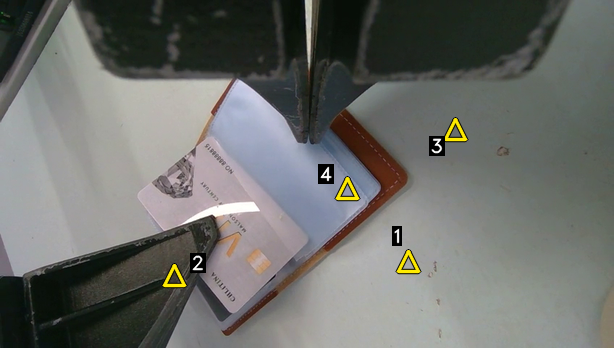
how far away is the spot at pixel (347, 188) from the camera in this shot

14.9 centimetres

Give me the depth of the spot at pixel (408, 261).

14.5 centimetres

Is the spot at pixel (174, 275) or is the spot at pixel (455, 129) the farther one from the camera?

the spot at pixel (174, 275)

